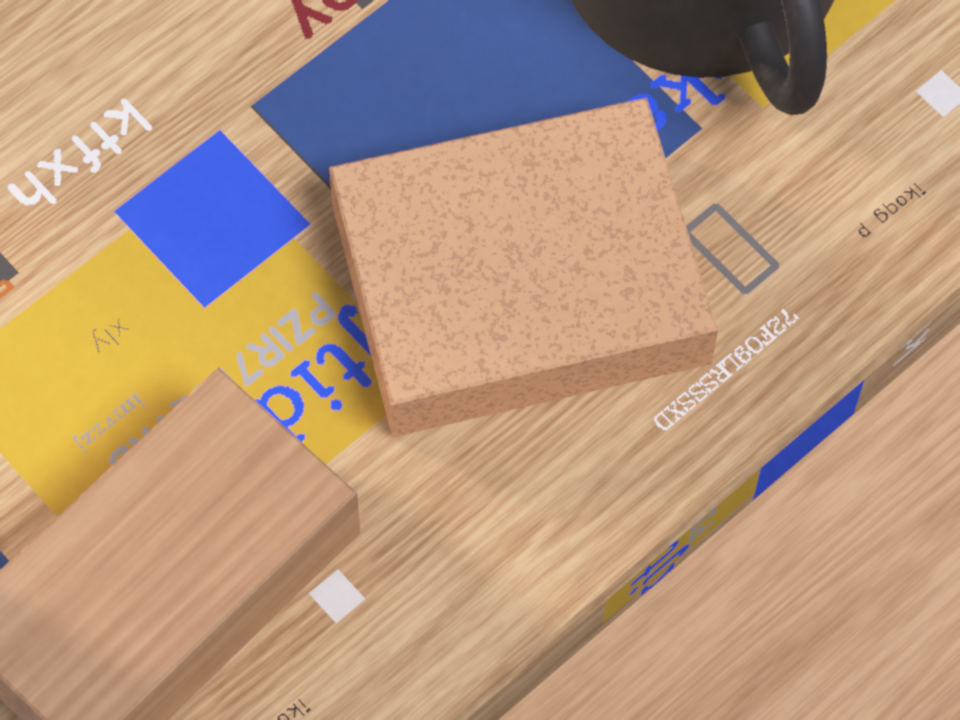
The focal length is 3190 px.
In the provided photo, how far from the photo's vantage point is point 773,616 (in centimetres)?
178.1

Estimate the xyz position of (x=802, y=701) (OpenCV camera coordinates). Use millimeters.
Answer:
(178, 188, 1762)

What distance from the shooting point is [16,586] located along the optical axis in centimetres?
81.4

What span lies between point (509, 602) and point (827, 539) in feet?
3.186

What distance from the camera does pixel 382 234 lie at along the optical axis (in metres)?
0.863

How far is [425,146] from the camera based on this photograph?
87.4 centimetres

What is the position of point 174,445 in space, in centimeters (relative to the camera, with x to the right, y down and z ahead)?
(-7.9, 2.2, 83.0)

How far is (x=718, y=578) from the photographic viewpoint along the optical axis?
1.790 metres

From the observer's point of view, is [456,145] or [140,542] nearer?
[140,542]

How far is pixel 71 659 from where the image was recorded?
80.7 cm

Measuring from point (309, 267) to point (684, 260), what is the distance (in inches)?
4.15

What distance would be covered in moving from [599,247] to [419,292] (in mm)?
50

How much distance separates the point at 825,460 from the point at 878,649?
0.378 feet

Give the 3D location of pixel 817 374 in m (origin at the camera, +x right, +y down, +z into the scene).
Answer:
(0.092, 0.004, 0.874)

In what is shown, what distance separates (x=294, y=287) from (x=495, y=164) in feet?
0.216

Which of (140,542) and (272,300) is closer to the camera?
(140,542)

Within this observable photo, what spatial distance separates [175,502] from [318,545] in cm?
3.9

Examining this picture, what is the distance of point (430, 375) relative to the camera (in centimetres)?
84.6

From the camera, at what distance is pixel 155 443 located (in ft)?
2.723

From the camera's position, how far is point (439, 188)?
2.848ft
